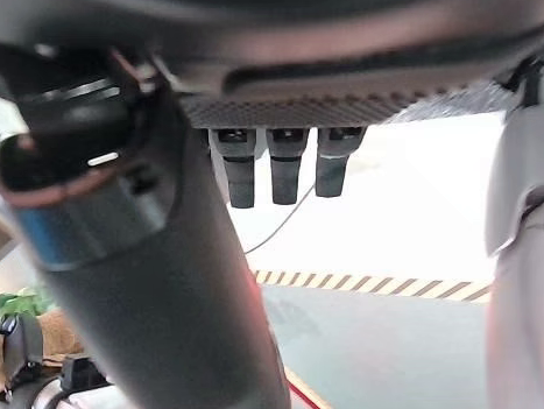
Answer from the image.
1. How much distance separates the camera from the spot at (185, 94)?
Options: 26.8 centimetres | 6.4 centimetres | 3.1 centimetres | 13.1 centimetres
6.4 centimetres
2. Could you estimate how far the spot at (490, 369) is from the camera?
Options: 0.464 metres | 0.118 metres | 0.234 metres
0.234 metres
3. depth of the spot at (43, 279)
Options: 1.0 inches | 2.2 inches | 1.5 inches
2.2 inches
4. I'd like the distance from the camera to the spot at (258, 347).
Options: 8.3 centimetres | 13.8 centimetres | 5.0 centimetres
8.3 centimetres
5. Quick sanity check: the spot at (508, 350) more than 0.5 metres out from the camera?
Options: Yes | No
No
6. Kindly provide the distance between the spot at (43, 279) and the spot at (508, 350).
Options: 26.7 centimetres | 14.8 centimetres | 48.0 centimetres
26.7 centimetres
